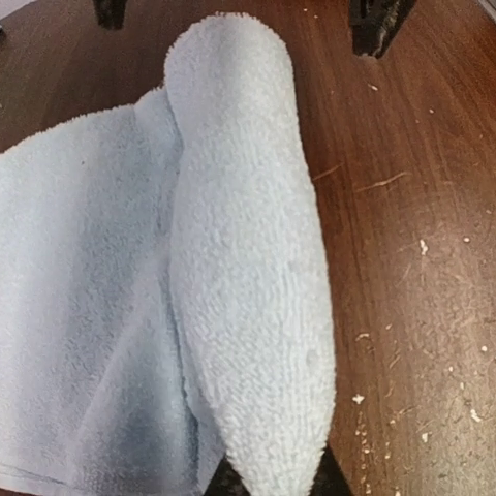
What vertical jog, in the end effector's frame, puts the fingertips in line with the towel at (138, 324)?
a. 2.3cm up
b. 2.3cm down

a

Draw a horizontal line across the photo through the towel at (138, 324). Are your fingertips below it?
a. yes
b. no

a

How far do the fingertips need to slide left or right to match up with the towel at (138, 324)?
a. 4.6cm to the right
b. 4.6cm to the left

b

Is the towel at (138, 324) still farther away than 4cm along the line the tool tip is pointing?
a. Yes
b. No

b

